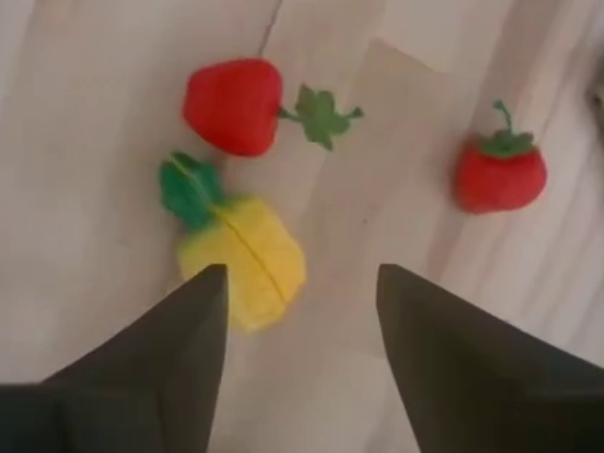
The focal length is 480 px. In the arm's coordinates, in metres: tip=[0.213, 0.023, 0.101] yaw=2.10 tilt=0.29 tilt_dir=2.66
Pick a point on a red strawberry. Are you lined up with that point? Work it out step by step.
Red strawberry: at (500, 175)
Where the gripper would land: (235, 199)
Gap right in the image ~ 0.126 m
Gap up in the image ~ 0.006 m
Image right, in the arm's axes = (cos(yaw), sin(yaw)) = (cos(2.10), sin(2.10)) = (-0.505, 0.863)
Image up, in the arm's axes = (-sin(yaw), cos(yaw)) = (-0.863, -0.505)
Move = gap right * image right + gap up * image up = 0.126 * (-0.505, 0.863) + 0.006 * (-0.863, -0.505) = (-0.069, 0.106) m
New position = tip + move = (0.213, 0.023) + (-0.069, 0.106) = (0.144, 0.129) m
Length of the move = sqrt((-0.069)**2 + 0.106**2) = 0.126 m
Lined up (within 0.02 m)? 0.126 >= 0.02, so no
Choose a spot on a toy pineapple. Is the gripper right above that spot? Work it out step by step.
Toy pineapple: at (236, 238)
Where the gripper would land: (235, 199)
Gap right in the image ~ -0.002 m
Gap up in the image ~ -0.013 m
Image right, in the arm's axes = (cos(yaw), sin(yaw)) = (cos(2.10), sin(2.10)) = (-0.505, 0.863)
Image up, in the arm's axes = (-sin(yaw), cos(yaw)) = (-0.863, -0.505)
Move = gap right * image right + gap up * image up = -0.002 * (-0.505, 0.863) + (-0.013) * (-0.863, -0.505) = (0.012, 0.005) m
New position = tip + move = (0.213, 0.023) + (0.012, 0.005) = (0.225, 0.028) m
Length of the move = sqrt(0.012**2 + 0.005**2) = 0.013 m
Lined up (within 0.02 m)? 0.013 < 0.02, so yes
